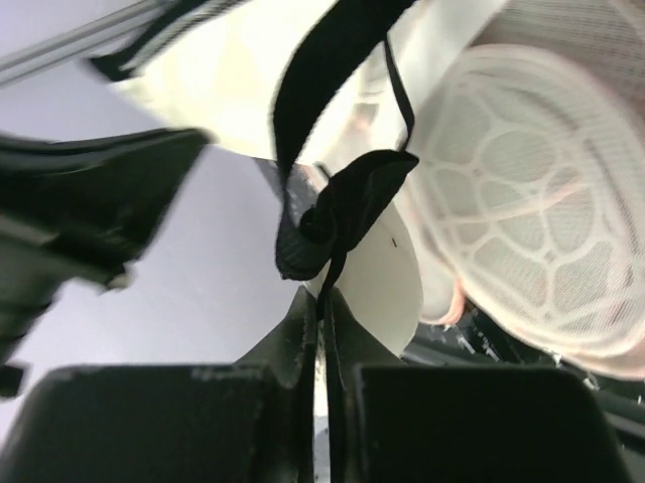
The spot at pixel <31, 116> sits 687 mm from the camera.
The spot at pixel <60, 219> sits 205 mm from the camera.
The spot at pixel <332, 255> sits 138 mm from the camera.
